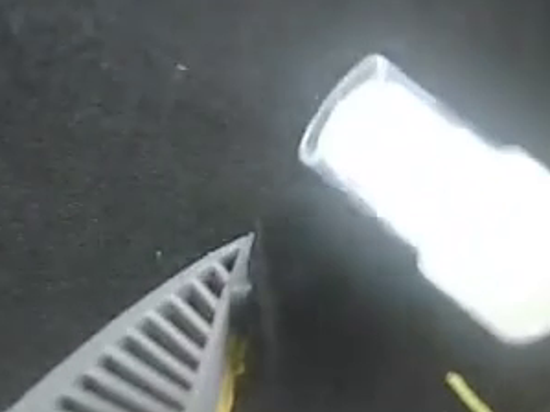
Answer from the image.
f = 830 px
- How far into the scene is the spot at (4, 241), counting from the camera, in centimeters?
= 14.2
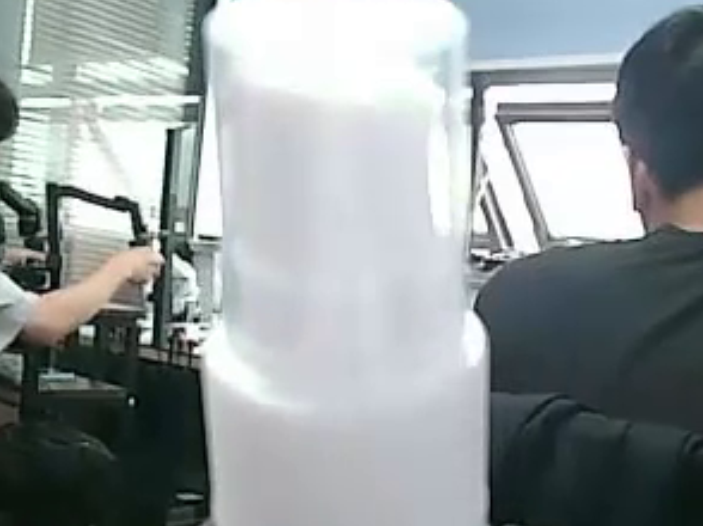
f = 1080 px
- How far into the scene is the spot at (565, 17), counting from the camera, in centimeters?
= 288.2
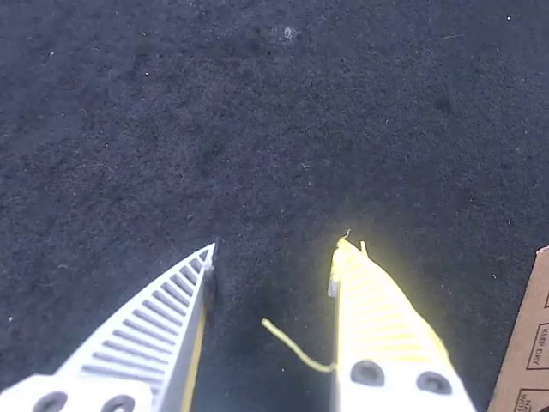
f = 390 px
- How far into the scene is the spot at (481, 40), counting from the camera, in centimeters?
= 26.6
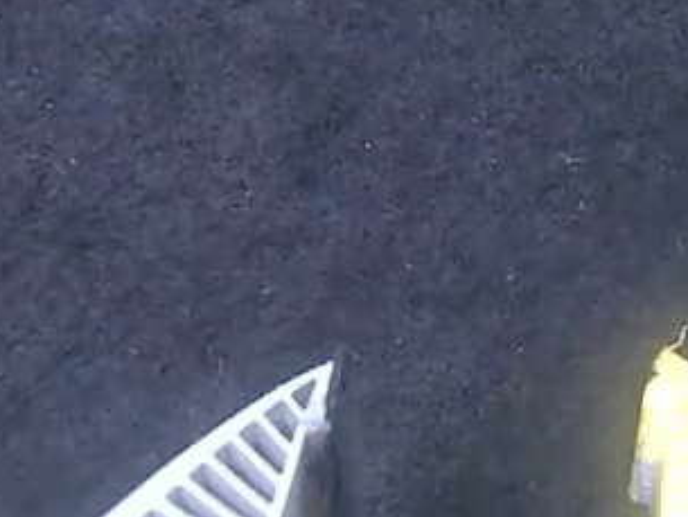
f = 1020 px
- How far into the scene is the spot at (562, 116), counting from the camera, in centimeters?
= 19.6
